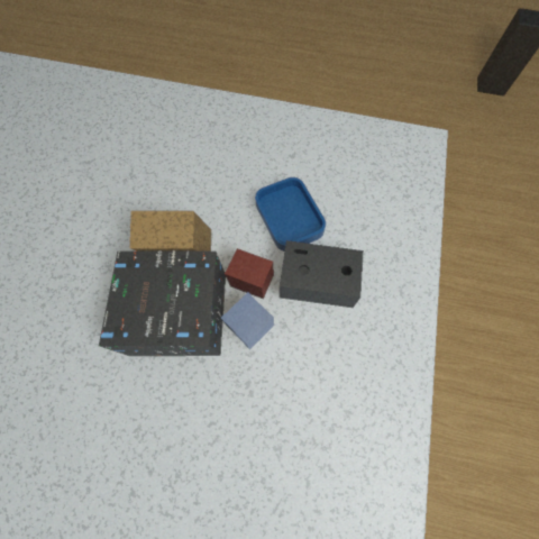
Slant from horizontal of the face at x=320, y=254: 0°
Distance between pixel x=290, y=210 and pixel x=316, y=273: 127 millimetres
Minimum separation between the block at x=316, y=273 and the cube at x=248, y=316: 31 millimetres
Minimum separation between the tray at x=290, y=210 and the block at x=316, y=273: 6 millimetres
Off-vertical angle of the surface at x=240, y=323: 90°
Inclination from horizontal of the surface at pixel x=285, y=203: 0°
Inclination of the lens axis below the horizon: 68°
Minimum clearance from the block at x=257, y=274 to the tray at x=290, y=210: 38 millimetres
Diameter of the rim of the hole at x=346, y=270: 14 millimetres
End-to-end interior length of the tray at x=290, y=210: 93 millimetres
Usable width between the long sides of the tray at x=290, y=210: 67 millimetres
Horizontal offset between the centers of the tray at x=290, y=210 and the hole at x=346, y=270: 124 millimetres
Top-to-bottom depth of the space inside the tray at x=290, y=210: 16 millimetres
